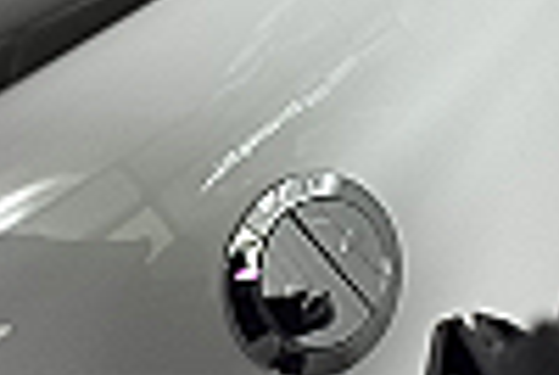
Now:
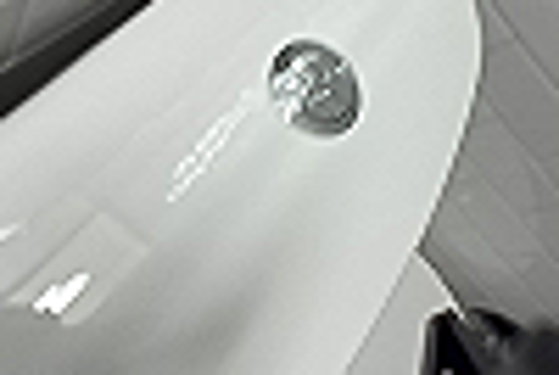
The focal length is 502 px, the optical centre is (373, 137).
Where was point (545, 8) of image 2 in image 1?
out of view
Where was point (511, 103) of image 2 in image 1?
out of view
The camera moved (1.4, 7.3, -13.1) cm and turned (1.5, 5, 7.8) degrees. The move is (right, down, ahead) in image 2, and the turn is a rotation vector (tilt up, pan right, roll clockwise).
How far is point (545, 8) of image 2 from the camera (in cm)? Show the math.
In image 1: out of view, so can't triangulate
Depth: about 46.4 cm
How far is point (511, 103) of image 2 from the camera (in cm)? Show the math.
In image 1: out of view, so can't triangulate
Depth: about 54.8 cm
